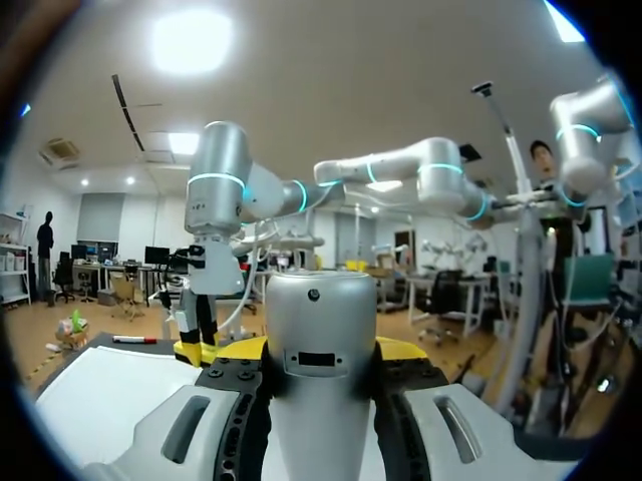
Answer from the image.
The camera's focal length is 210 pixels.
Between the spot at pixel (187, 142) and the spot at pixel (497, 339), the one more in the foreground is the spot at pixel (497, 339).
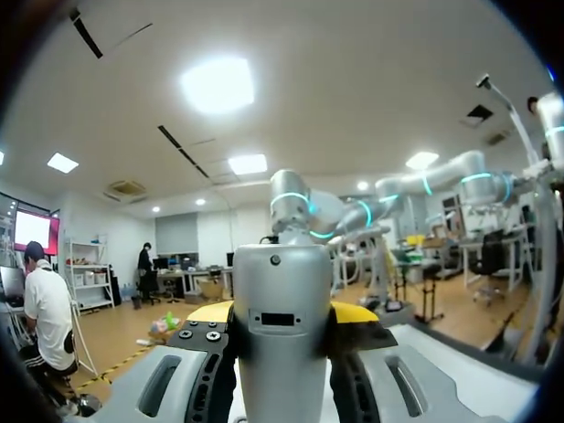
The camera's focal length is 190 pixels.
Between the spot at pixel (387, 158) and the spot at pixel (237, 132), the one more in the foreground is the spot at pixel (237, 132).
